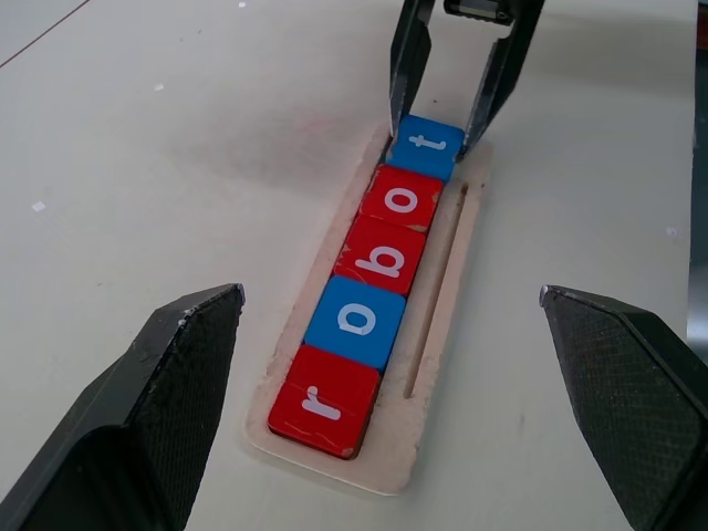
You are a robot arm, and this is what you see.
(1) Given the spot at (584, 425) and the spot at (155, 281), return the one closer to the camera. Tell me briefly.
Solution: the spot at (584, 425)
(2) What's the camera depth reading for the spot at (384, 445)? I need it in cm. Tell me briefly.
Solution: Roughly 14.8 cm.
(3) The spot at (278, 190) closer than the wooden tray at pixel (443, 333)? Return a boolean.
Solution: False
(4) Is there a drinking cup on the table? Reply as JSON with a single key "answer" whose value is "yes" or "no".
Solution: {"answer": "no"}
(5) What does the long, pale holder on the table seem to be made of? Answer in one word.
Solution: wood
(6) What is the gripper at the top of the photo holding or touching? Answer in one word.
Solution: tile
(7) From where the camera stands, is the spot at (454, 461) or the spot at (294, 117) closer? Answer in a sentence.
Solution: The closer one is the spot at (454, 461).
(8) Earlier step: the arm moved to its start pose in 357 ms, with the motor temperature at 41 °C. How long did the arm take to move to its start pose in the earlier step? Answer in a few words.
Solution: 357 ms
